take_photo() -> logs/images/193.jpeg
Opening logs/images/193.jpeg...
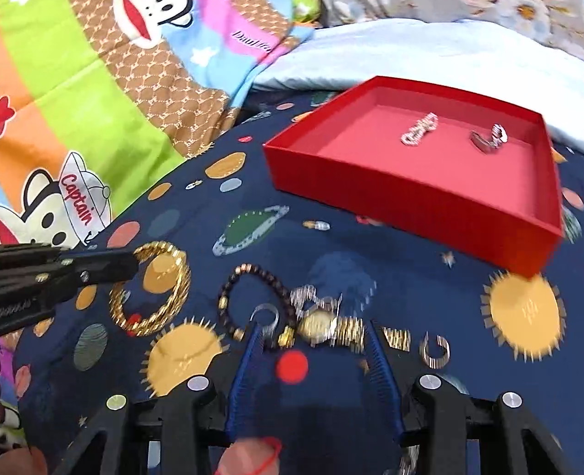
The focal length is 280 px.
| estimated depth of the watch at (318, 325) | 16.6 cm |
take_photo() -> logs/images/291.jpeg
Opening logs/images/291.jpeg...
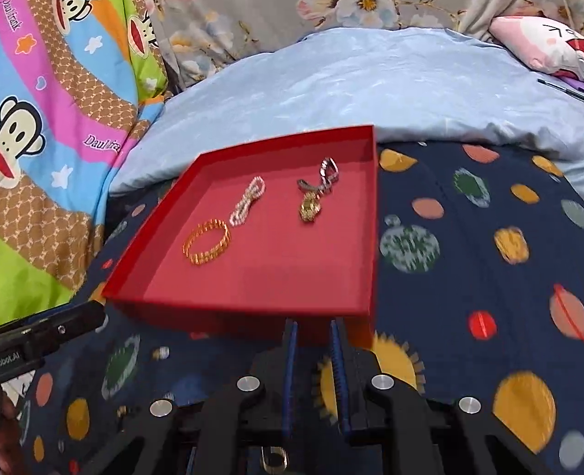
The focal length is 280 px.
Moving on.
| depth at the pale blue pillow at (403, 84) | 44.5 cm |
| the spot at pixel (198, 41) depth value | 93.0 cm |
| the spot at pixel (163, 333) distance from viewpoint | 23.2 cm |
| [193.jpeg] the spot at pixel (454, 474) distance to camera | 3.7 cm |
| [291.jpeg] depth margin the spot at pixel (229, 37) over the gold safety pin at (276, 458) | 78.5 cm |
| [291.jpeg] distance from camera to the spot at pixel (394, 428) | 5.5 cm |
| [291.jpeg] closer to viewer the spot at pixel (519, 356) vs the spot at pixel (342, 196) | The spot at pixel (519, 356) |
